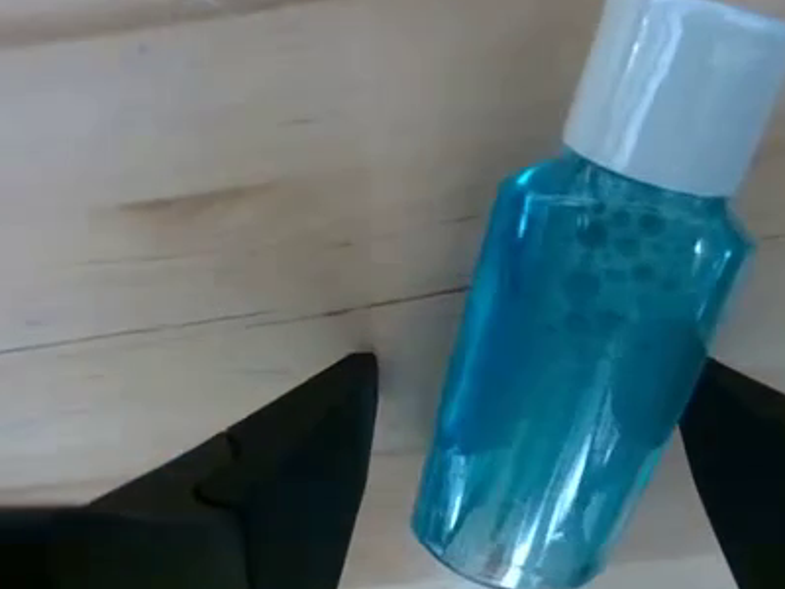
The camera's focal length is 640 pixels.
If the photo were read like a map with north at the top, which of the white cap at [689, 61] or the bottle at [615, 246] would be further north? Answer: The white cap.
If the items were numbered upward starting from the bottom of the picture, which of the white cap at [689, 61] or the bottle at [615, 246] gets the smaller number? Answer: The bottle.
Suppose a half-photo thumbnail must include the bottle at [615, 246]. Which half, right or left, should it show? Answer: Right.
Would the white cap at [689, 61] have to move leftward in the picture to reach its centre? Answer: Yes.
